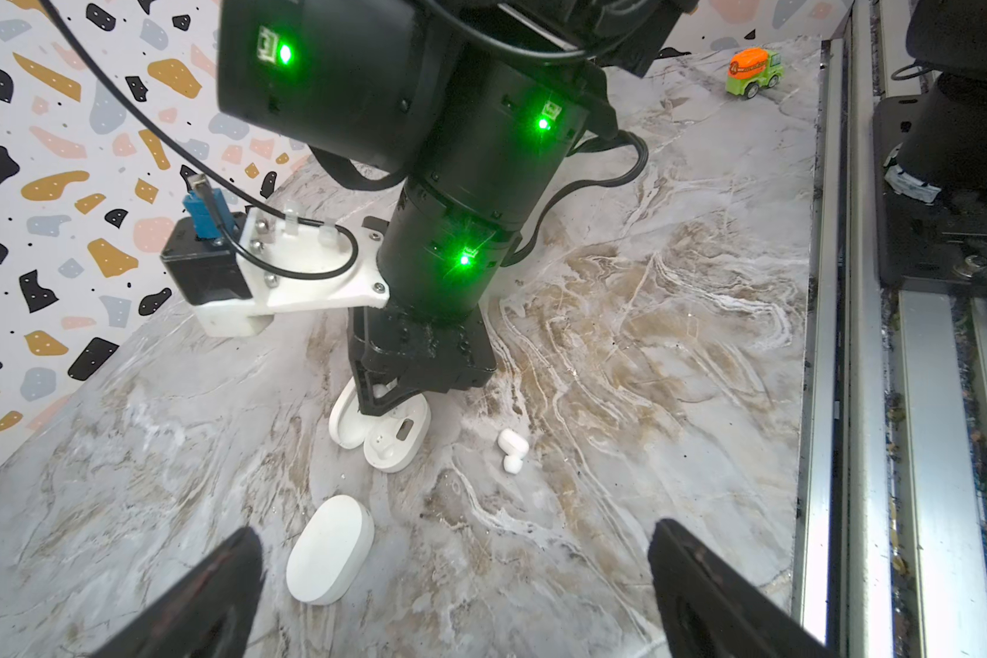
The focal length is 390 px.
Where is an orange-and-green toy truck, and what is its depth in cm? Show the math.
Position in the image: (755, 69)
Opposite edges: (728, 66), (779, 80)
Size in the image = √((779 - 728)² + (80 - 66)²) = 53 px
Real size ≈ 5.4 cm
Depth = focal length · real size / size in the image = 390 · 5.4 / 53 = 39.7 cm
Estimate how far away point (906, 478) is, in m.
0.20
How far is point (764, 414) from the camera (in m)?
0.23
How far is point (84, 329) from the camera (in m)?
0.51
